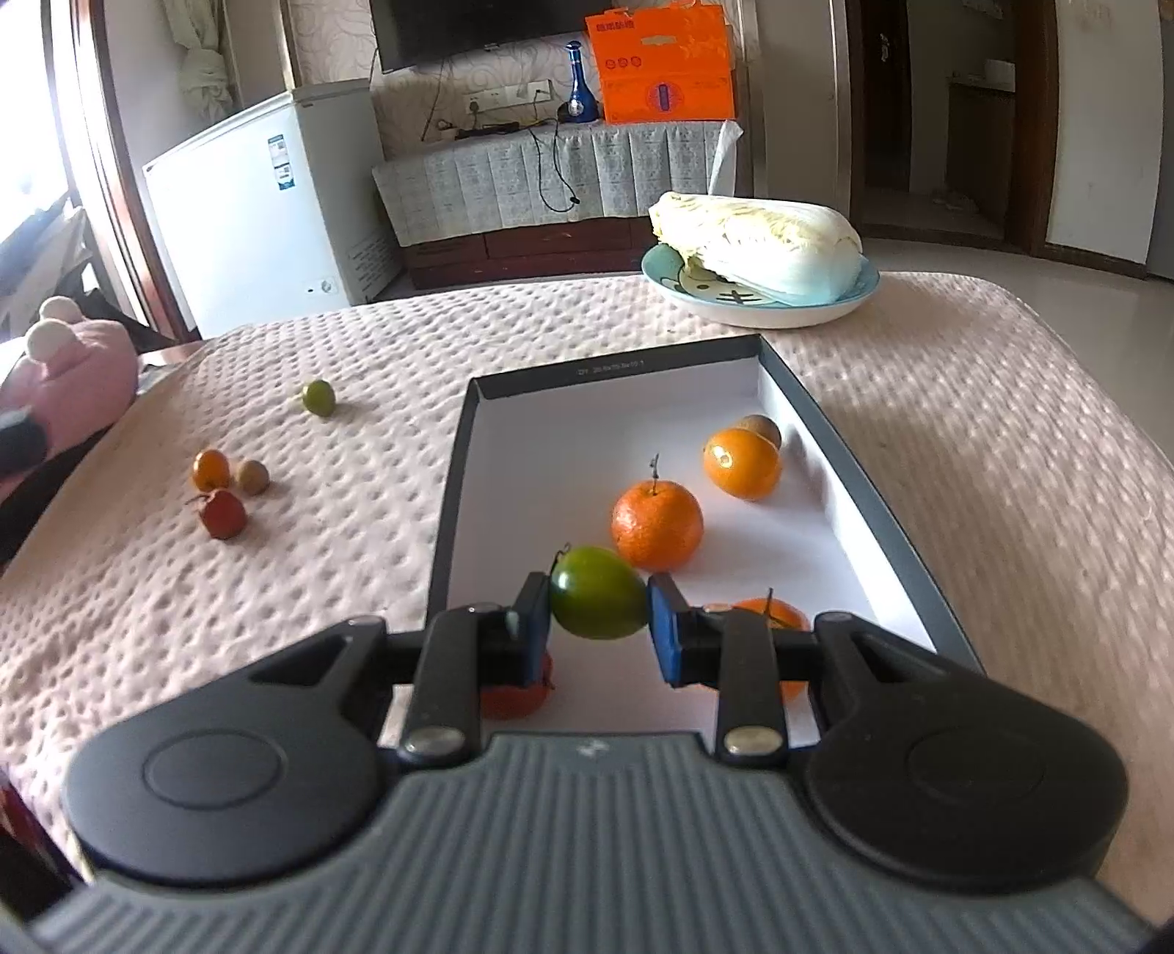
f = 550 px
**Could you tell me how far apart the red fruit @ x=221, y=514 and the green fruit @ x=596, y=594 really are? Tell me briefly.**
~27.3 cm

**The orange @ x=739, y=459 less wide than 1.8 cm?**
no

**Which lies at a shorter distance from the camera: the orange @ x=739, y=459 or the green fruit @ x=596, y=594? Answer in a sentence.**
That's the green fruit.

